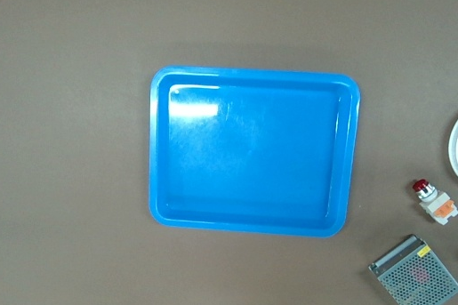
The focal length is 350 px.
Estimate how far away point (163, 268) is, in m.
0.640
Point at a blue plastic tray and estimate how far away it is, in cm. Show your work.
Position in the image: (253, 147)
Edges: (150, 143), (352, 157)
Size in pixels = sqrt((352 - 150)^2 + (157 - 143)^2) = 202 px
Physical size ≈ 33.4 cm
Distance = focal length * physical size / size in pixels = 350 * 33.4 / 202 = 57.9 cm
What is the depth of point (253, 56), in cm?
56.2
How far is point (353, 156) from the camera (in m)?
0.583
